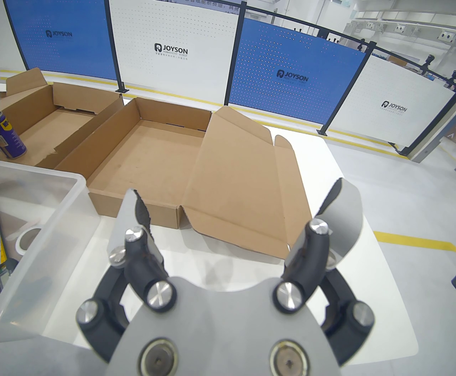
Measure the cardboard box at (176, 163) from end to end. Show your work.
Real span ≈ 48.1 cm
Edges: (83, 141), (305, 194)
Apparent span = √((305 - 83)² + (194 - 141)²) = 228 px
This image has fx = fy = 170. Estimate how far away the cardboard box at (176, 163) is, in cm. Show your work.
Depth = focal length × real span / apparent span = 170 × 48.1 / 228 = 35.9 cm
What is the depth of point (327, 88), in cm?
205.0
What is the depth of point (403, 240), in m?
1.32
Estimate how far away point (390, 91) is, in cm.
194.5
